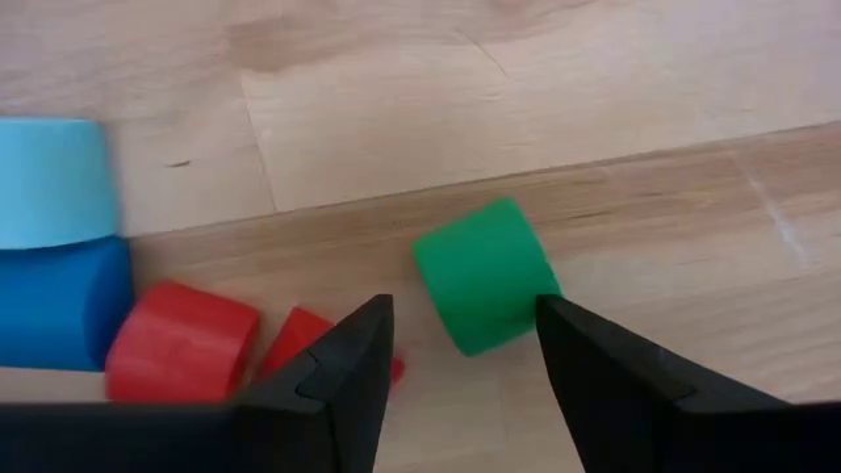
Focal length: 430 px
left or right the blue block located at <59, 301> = left
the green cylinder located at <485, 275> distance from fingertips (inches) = 0.5
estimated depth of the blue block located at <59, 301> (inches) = 4.0
